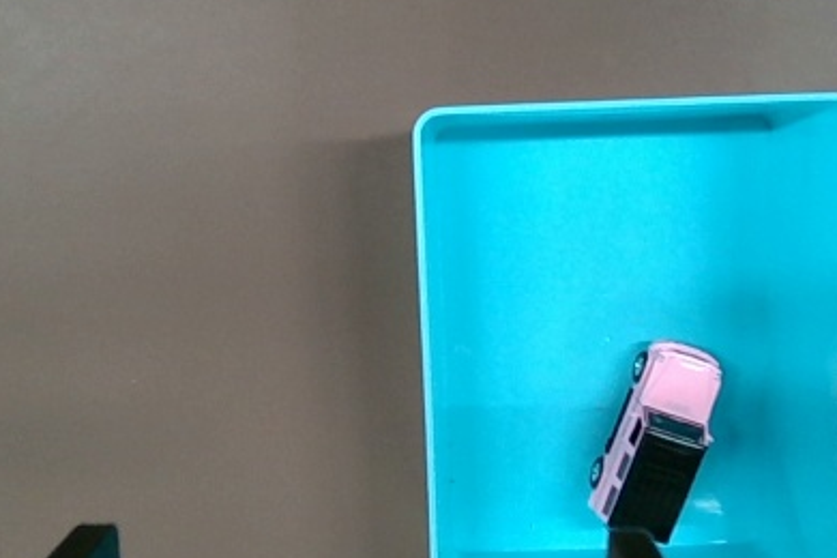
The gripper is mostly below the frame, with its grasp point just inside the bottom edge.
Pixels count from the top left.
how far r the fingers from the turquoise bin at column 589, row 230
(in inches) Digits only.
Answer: 16.3
